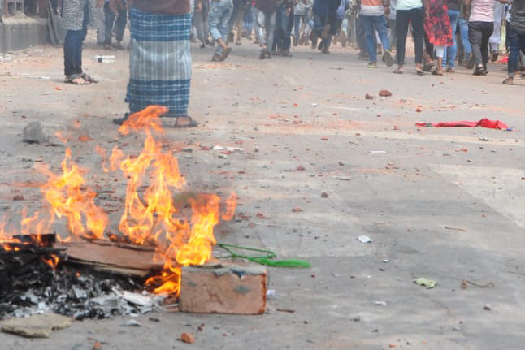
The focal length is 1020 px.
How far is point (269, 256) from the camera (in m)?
3.93
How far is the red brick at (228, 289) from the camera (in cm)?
327.0
